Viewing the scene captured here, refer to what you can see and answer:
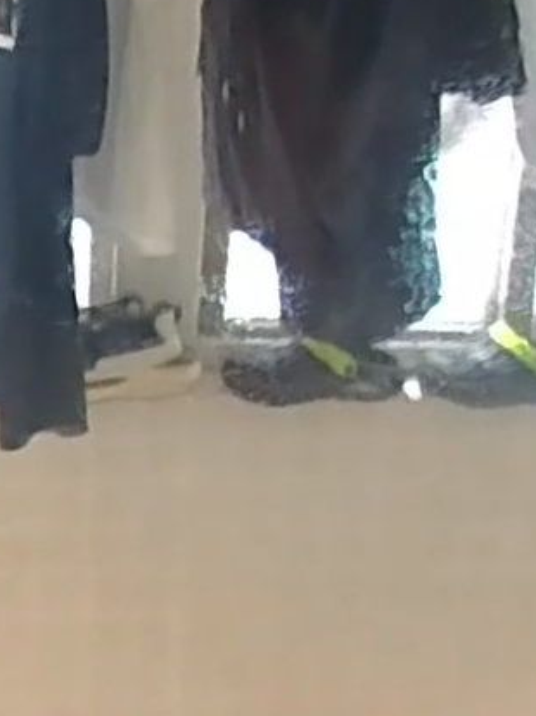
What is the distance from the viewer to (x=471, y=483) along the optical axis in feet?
6.705

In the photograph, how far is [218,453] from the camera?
1941 mm

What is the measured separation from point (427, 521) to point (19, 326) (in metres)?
0.978

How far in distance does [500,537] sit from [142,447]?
624mm

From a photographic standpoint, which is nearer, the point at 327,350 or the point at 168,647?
the point at 327,350

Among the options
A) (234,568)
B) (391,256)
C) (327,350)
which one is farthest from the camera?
(234,568)

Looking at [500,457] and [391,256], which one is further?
[500,457]

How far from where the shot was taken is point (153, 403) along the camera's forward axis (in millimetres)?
1903

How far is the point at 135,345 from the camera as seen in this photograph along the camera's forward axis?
1.864 metres

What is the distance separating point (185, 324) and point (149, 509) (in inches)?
12.56

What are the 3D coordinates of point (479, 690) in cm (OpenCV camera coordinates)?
(35.5, 56.1, 217.0)

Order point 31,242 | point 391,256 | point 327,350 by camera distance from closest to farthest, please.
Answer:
1. point 31,242
2. point 391,256
3. point 327,350

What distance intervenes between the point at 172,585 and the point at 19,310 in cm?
83.1

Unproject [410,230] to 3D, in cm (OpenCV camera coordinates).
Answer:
(15.8, -14.2, 135.9)

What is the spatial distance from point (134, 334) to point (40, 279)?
0.595m

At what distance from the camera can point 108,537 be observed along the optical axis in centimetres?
196.4

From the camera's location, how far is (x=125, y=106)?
1.232m

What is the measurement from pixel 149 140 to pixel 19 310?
0.232 m

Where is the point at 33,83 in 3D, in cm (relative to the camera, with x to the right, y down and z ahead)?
(-23.7, -27.7, 119.1)

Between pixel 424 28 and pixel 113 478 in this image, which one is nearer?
pixel 424 28

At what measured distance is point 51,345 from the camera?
4.226ft

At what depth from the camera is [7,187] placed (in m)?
1.243

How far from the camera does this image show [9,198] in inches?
48.94
